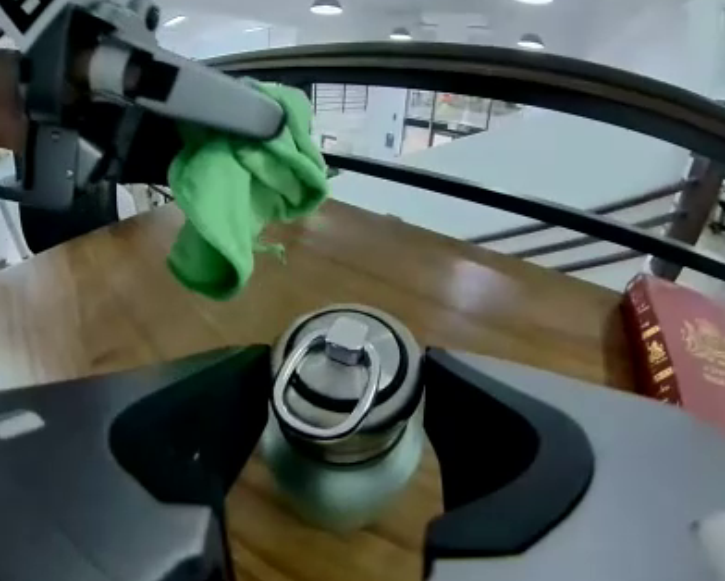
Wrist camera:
From this vantage point, how far off is the container at 344,402?
Answer:
0.083 meters or so.
For the log: distance between the container at 344,402 and the cloth at 241,185?
Answer:
Just about 0.120 meters.
i need the depth for the point at 270,352
Answer:
Depth: 0.098 meters.
Give me the depth of the point at 115,210.
Answer:
About 0.615 meters.
